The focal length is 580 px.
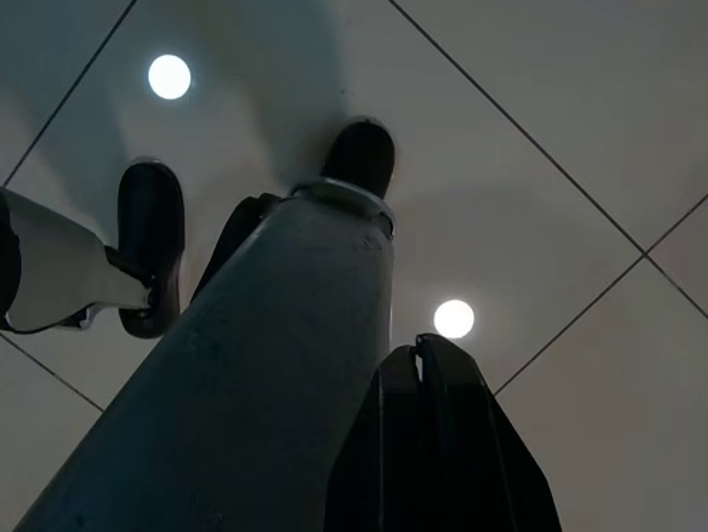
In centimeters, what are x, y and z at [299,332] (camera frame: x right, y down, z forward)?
(-1.4, 1.7, 14.6)

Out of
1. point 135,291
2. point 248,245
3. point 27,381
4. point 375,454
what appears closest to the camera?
point 375,454

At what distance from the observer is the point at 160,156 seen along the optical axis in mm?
603

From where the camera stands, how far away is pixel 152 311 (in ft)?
1.75

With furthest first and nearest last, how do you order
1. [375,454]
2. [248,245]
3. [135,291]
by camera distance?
[135,291] → [248,245] → [375,454]

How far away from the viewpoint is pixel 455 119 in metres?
0.57

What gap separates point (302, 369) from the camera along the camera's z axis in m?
0.13

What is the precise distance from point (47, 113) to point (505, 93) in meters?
0.46

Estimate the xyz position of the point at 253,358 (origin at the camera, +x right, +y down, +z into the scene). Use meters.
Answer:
(-0.023, 0.021, 0.132)

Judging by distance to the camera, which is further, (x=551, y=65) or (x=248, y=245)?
(x=551, y=65)

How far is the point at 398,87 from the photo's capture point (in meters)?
0.57

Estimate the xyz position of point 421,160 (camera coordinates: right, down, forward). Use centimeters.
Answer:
(6.8, -10.6, 58.6)

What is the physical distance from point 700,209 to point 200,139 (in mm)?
518

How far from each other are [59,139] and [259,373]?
1.900ft

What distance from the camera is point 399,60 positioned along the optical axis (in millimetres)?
563

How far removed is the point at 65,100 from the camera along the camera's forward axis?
1.964 ft

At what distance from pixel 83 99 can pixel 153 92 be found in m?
0.07

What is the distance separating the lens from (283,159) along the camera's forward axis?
1.940ft

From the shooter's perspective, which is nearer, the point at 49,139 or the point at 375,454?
the point at 375,454

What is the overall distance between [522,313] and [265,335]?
0.53 meters

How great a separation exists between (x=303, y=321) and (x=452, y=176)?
46.6cm

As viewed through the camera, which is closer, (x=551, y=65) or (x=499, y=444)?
(x=499, y=444)

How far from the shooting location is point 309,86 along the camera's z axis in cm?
57.3
